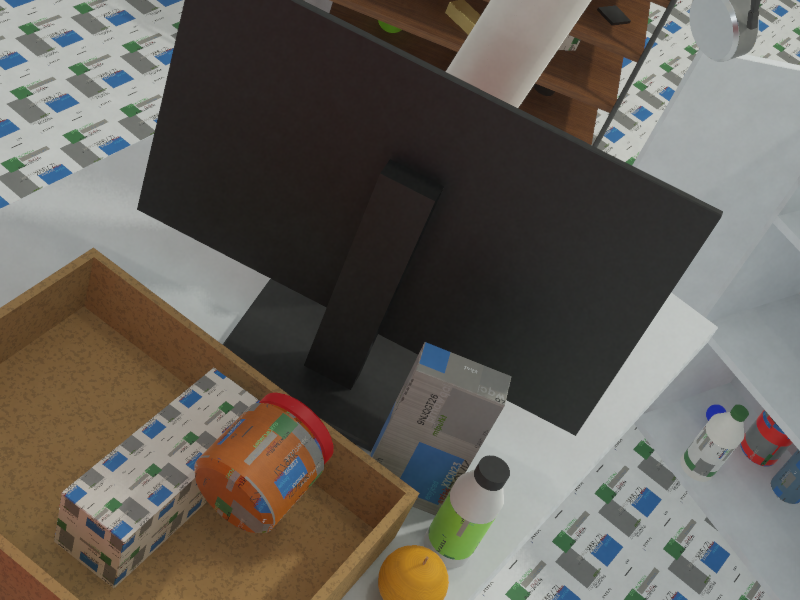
the jar at pixel column 264, row 462 span across = 5 inches
camera-to-jar at pixel column 264, row 462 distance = 42 inches
the jar at pixel column 264, row 462 / the bottle at pixel column 468, row 512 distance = 8 inches
